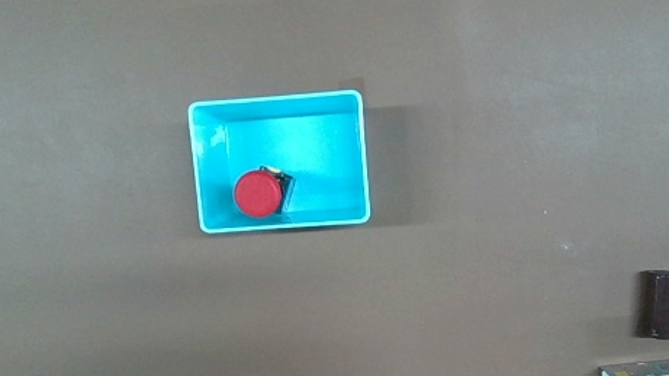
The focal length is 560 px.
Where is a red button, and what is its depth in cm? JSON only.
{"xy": [254, 195], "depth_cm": 45.8}
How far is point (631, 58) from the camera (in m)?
0.509
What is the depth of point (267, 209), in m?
0.460
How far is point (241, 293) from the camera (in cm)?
55.1
